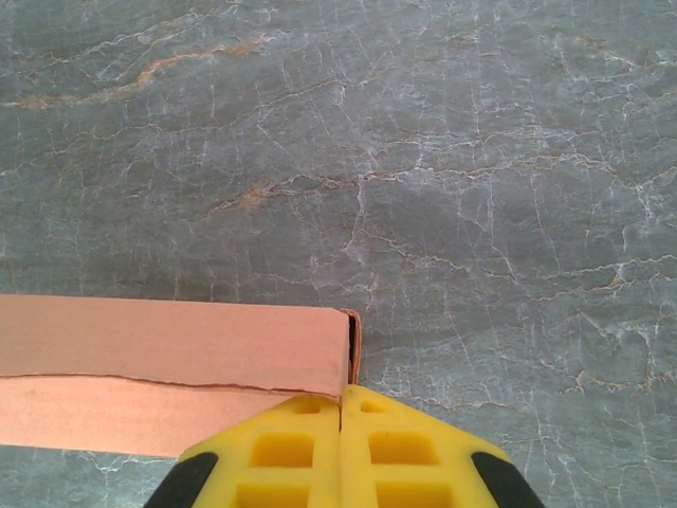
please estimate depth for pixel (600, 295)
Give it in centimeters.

About 20 centimeters.

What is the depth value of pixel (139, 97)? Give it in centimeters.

Close to 26 centimeters.

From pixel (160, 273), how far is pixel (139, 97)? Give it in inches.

Approximately 5 inches.

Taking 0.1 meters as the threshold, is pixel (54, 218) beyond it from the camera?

yes

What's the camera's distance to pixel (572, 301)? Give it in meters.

I'd say 0.21 meters.

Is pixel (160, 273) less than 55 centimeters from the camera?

yes

